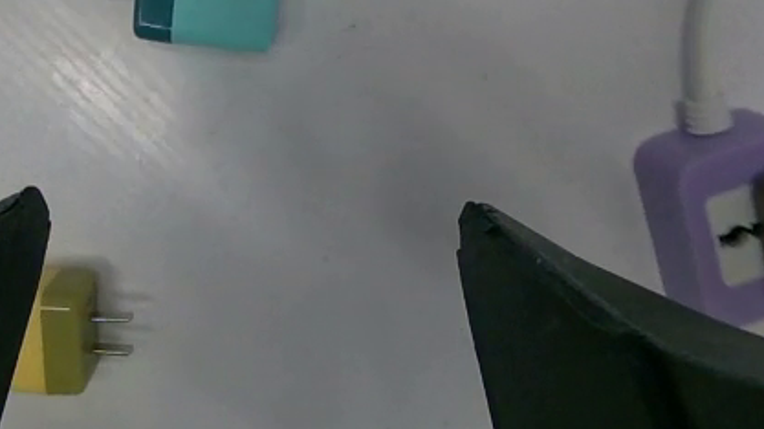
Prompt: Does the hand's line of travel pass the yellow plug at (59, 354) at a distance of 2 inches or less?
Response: No.

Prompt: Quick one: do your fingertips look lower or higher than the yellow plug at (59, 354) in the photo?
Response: Higher.

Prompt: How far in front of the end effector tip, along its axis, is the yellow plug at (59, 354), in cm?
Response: 1.8 centimetres.

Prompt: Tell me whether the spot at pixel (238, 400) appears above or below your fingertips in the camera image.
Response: Below.

